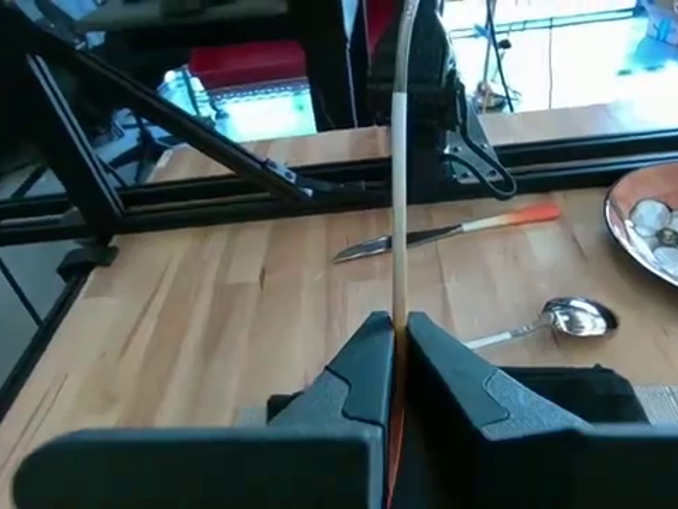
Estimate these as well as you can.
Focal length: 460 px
Prompt: relative to the spoon at pixel (577, 317), is the knife at pixel (538, 212) down or up in the photo
Response: Up

Prompt: Is the knife at pixel (538, 212) to the right or left of the gripper in the image?
Response: Right

Prompt: If the goal is clearance from the spoon at pixel (577, 317), is the correct sideways move for the gripper right or left?
Response: Left

Prompt: Would going 34 cm forward leave the gripper's fingertips short of the spoon at pixel (577, 317)?
Response: No

